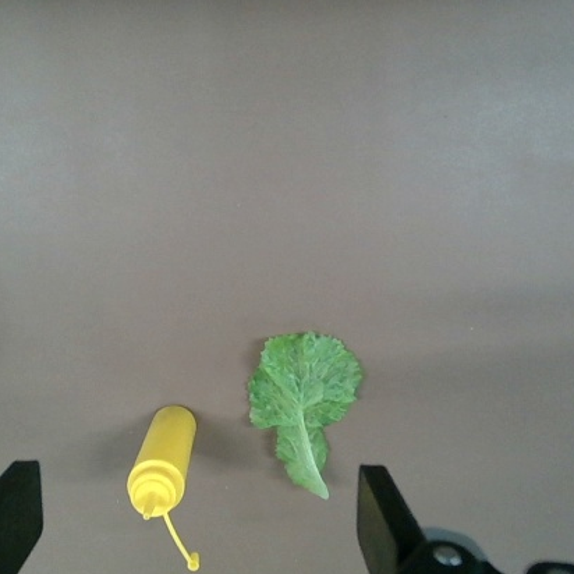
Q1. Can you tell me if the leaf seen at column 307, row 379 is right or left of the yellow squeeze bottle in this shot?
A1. Right.

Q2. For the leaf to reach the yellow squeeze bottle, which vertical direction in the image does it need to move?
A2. Down.

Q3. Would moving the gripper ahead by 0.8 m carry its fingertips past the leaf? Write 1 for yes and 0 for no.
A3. 1

